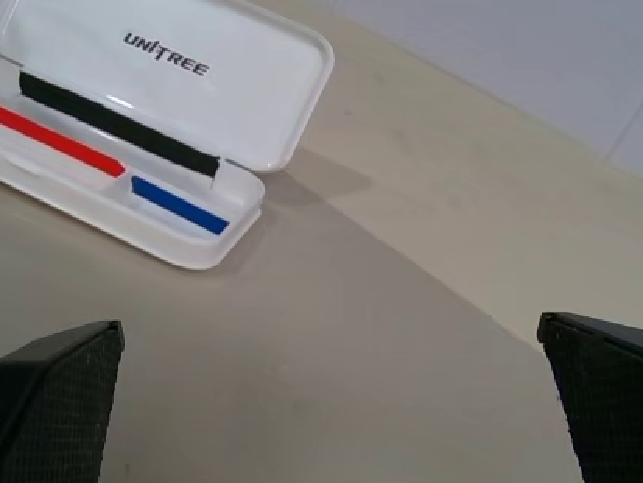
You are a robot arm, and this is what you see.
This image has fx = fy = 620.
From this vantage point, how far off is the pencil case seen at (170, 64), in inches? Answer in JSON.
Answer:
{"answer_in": 14.4}
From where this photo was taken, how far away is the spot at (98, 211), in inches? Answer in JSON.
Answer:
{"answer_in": 11.0}
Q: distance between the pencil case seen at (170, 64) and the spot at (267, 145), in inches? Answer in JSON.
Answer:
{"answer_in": 2.9}
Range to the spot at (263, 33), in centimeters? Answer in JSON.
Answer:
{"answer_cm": 36.9}
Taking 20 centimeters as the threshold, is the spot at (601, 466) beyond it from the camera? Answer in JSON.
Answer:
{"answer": false}
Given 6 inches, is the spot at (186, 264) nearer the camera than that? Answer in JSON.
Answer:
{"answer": false}
